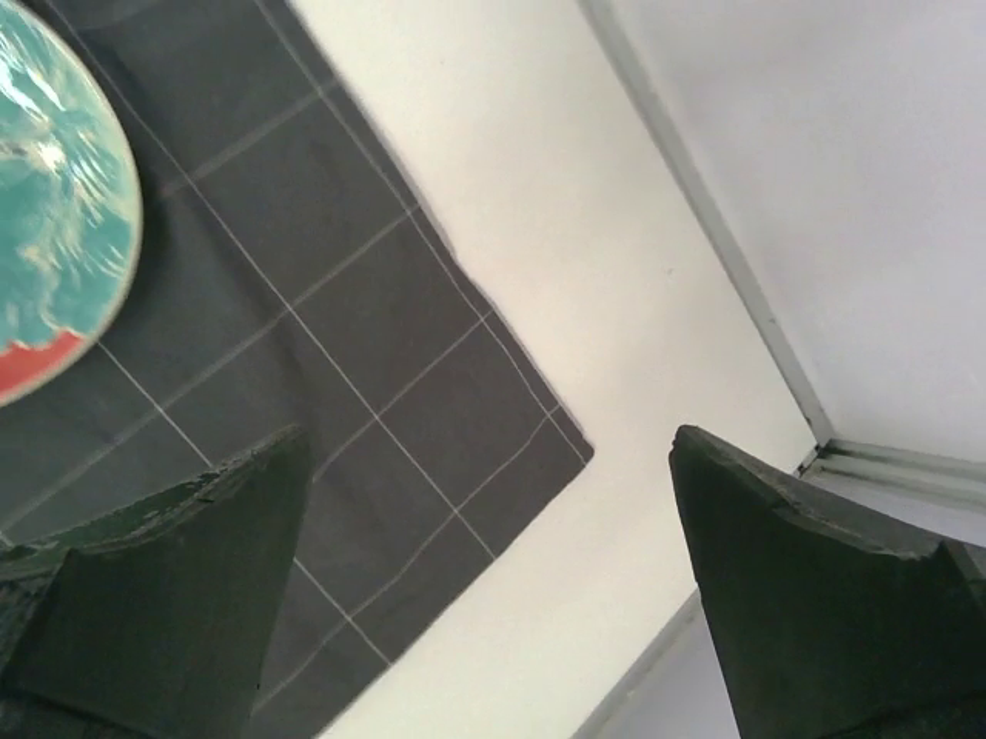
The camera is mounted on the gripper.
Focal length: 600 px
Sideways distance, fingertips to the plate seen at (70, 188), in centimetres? Around 21.3 centimetres left.
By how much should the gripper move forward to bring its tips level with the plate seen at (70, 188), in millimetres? The plate seen at (70, 188) is 181 millimetres ahead.
